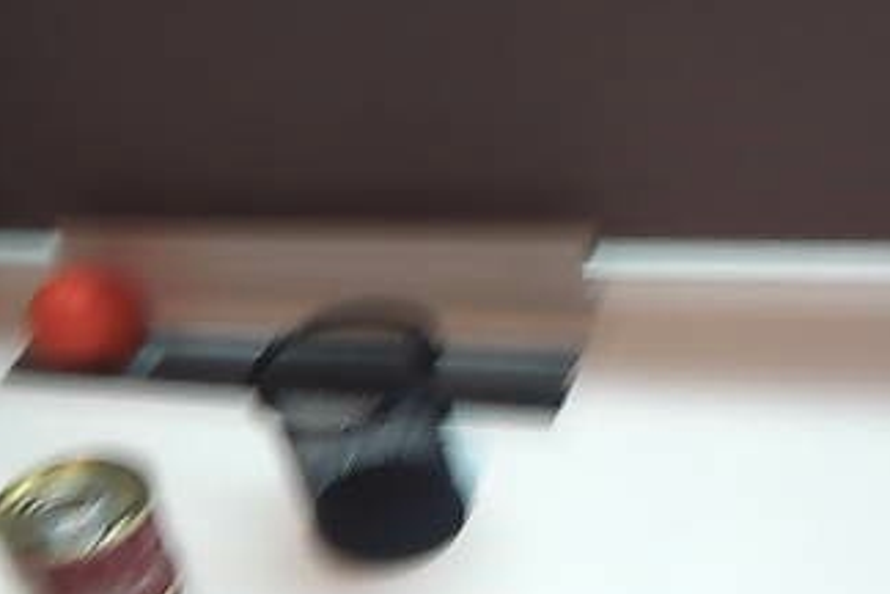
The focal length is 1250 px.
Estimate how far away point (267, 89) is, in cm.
74.3
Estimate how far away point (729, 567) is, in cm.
56.1
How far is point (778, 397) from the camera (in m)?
0.642
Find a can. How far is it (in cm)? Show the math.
Pixel: (75, 526)
Endpoints: (28, 579), (153, 509)
Size in pixels = √((153 - 28)² + (579 - 509)²) = 143 px
Physical size ≈ 4.3 cm
Distance = focal length × physical size / size in pixels = 1250 × 4.3 / 143 = 37.6 cm
